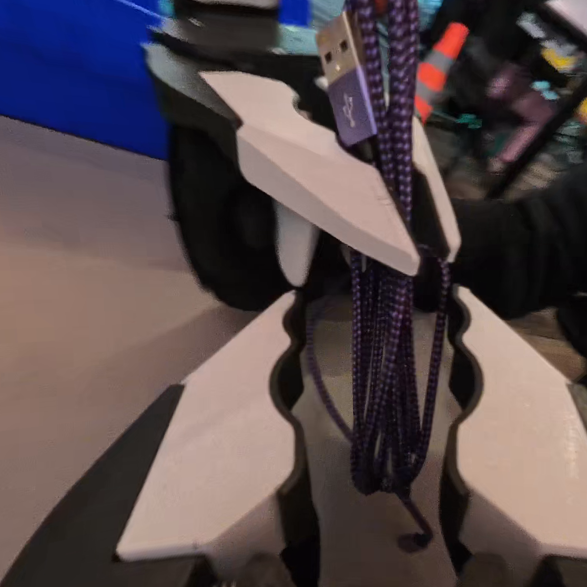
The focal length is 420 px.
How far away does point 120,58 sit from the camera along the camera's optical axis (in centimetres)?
30.6

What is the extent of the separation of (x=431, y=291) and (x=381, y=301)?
258mm

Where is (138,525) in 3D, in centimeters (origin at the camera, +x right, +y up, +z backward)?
(-2.3, -3.6, -6.7)

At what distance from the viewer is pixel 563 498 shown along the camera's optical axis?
57mm

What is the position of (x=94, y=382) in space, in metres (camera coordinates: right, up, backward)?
(-0.096, -0.048, -0.235)

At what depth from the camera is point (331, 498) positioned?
22.9 centimetres

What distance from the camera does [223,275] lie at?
205 mm

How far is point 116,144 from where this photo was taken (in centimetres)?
35.8

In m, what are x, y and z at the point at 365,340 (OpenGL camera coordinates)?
(0.023, -0.015, -0.128)

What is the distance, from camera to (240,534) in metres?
0.063

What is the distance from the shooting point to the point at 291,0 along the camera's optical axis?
46.7cm

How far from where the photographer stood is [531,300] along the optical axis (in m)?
0.401

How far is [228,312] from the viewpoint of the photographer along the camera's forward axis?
29.5 cm
